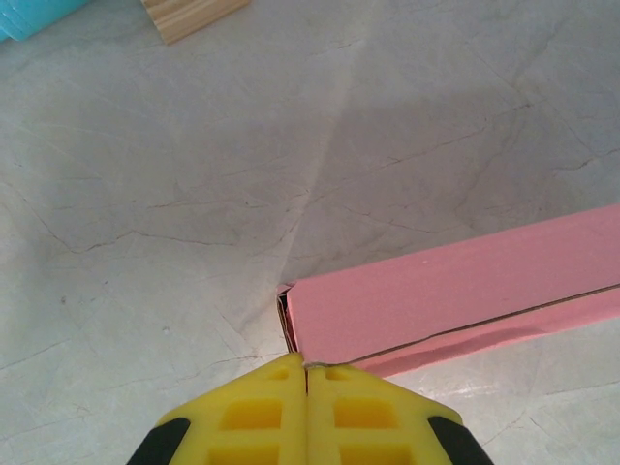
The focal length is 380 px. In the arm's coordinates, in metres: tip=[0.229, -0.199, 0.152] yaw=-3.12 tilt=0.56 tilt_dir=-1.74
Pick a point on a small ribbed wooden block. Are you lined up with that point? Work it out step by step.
Small ribbed wooden block: at (177, 18)
Going straight down, the gripper lands at: (279, 313)
Offset right in the image ≈ -0.059 m
Offset up in the image ≈ 0.170 m
Image right, in the arm's axes = (cos(yaw), sin(yaw)) = (cos(-3.12), sin(-3.12)) = (-1.000, -0.022)
Image up, in the arm's axes = (-sin(yaw), cos(yaw)) = (0.022, -1.000)
Move = offset right × image right + offset up × image up = -0.059 × (-1.000, -0.022) + 0.170 × (0.022, -1.000) = (0.063, -0.169) m
New position = tip + move = (0.229, -0.199) + (0.063, -0.169) = (0.292, -0.368) m
Distance to move = √(0.063² + (-0.169)²) = 0.180 m
Lined up (within 0.02 m)? 0.180 ≥ 0.02, so no
